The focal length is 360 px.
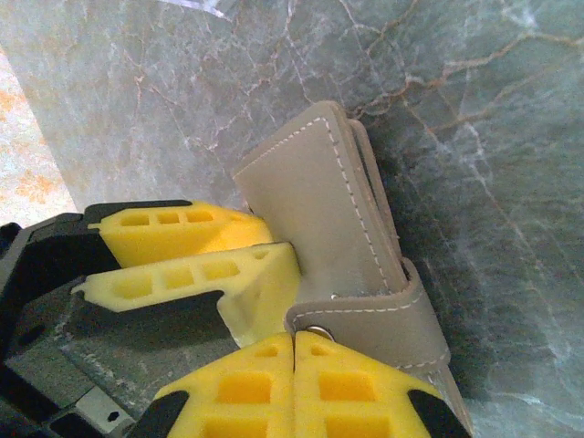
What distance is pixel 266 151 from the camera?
0.113 meters

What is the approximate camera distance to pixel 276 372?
0.231 ft

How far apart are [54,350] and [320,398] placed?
6.1cm

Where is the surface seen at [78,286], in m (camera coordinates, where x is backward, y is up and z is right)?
(-0.093, -0.019, -0.057)

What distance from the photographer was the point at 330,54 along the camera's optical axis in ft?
0.329

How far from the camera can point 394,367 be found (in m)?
0.087

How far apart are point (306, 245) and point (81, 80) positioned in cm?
26.9

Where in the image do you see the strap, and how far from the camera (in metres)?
[383, 306], 0.084 metres

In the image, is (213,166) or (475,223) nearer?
(475,223)

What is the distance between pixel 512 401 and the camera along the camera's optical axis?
10.2cm

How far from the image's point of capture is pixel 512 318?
3.60 inches

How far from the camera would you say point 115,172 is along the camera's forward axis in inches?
12.53

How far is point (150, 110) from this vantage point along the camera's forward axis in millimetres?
208

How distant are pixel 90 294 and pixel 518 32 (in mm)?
112

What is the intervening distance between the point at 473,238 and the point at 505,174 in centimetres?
1.9

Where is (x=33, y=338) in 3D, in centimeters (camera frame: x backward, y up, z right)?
(-8.3, -2.9, -6.2)

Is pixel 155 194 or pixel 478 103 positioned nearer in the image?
pixel 478 103

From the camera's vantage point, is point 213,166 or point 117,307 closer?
point 117,307
